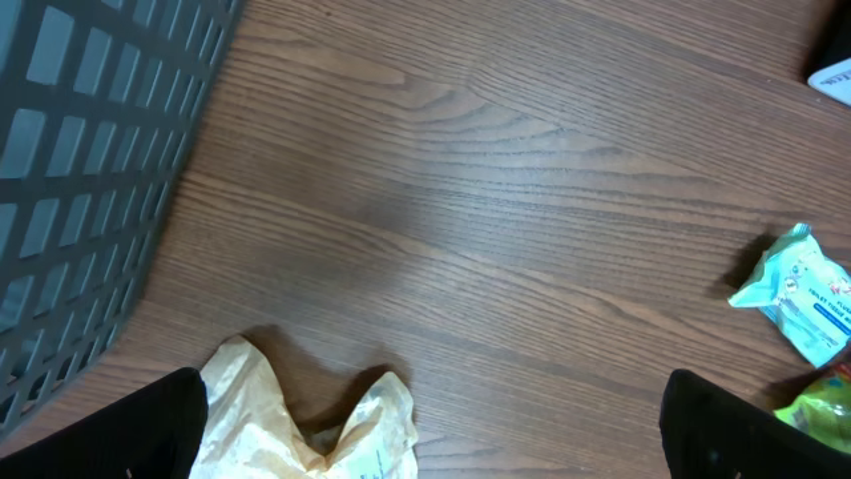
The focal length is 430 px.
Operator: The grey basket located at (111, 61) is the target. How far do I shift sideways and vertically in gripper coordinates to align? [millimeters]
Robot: Shift 135 millimeters left and 60 millimeters up.
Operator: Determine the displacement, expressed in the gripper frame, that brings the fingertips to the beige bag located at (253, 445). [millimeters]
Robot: It's 126 millimeters left, 199 millimeters down and 144 millimeters forward in the gripper's frame.
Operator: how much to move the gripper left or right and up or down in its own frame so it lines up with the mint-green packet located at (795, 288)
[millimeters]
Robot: Move 303 millimeters right and 118 millimeters down.
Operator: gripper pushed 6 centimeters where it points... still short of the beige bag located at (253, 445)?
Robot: yes
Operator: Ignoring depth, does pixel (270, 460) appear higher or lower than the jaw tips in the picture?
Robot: In the picture, pixel (270, 460) appears lower than the jaw tips.
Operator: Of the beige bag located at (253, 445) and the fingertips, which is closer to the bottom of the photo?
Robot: The beige bag located at (253, 445) is closer to the bottom edge than the fingertips.
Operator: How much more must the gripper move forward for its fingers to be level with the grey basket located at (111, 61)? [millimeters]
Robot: Approx. 127 millimeters.
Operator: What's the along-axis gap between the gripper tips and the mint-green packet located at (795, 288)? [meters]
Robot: Estimated 0.229 meters.
